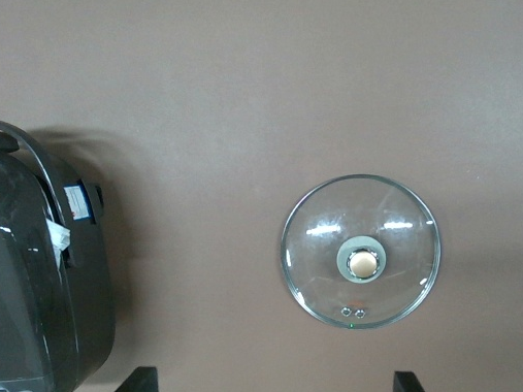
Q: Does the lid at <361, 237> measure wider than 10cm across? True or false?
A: true
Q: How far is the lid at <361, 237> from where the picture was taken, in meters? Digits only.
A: 0.581
